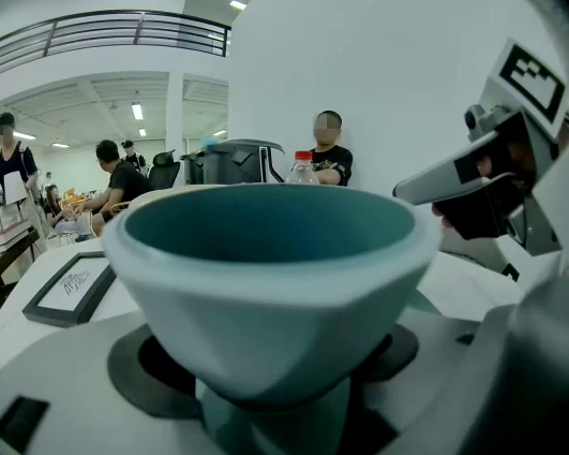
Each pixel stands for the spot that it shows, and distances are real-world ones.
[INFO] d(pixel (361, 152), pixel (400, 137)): 28.1 cm
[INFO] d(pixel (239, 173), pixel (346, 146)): 82.3 cm
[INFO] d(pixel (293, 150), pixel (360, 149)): 64.7 cm
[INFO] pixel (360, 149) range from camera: 104.9 cm
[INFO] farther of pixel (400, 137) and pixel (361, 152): Pixel (361, 152)
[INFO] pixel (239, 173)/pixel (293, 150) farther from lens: Pixel (293, 150)
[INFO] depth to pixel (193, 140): 491.1 cm
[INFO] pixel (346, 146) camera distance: 111.1 cm
